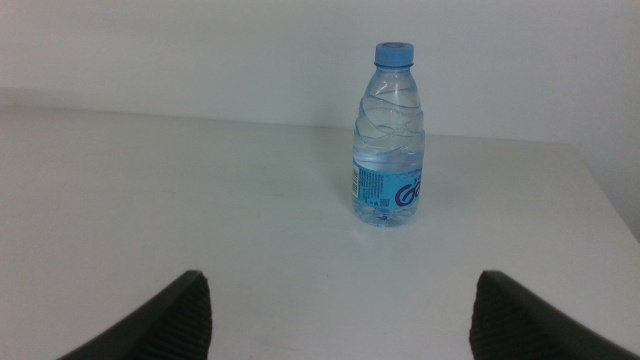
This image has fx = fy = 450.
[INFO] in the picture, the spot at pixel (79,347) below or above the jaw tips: below
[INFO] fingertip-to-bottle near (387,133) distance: 27.8 cm
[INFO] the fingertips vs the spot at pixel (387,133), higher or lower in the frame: lower
